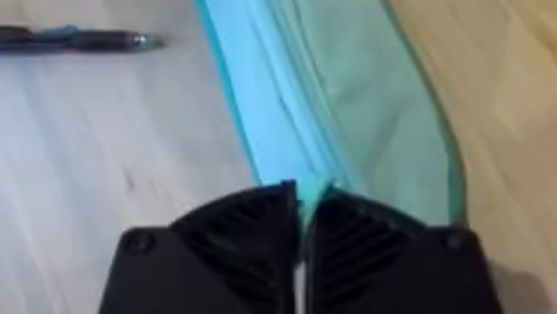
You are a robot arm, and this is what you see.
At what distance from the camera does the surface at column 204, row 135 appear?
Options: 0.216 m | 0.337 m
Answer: 0.337 m
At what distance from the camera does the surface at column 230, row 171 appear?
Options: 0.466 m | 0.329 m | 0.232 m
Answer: 0.329 m
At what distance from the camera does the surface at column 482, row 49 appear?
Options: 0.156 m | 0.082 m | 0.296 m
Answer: 0.296 m
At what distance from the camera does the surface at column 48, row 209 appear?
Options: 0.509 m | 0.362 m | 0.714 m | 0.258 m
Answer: 0.362 m
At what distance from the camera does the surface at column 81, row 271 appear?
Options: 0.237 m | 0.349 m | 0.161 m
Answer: 0.349 m
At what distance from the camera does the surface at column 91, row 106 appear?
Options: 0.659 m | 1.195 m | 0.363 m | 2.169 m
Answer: 0.363 m
